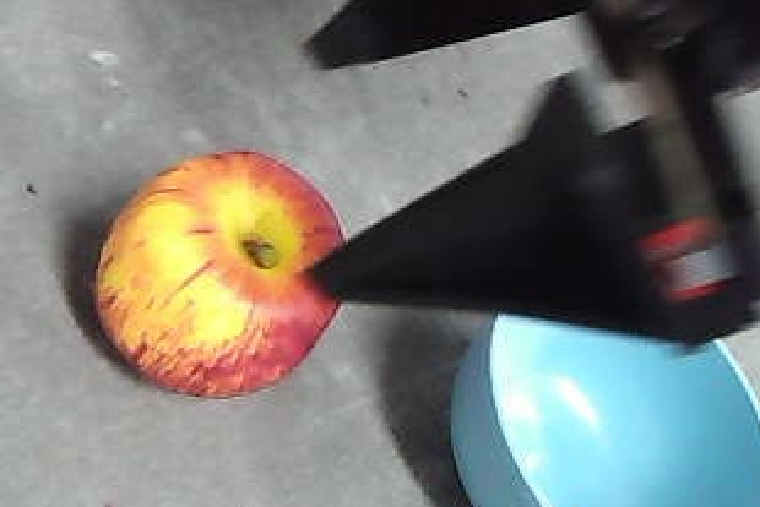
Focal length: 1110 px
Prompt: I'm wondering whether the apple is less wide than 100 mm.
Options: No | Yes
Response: Yes

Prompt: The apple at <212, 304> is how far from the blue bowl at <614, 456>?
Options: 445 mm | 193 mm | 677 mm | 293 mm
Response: 193 mm

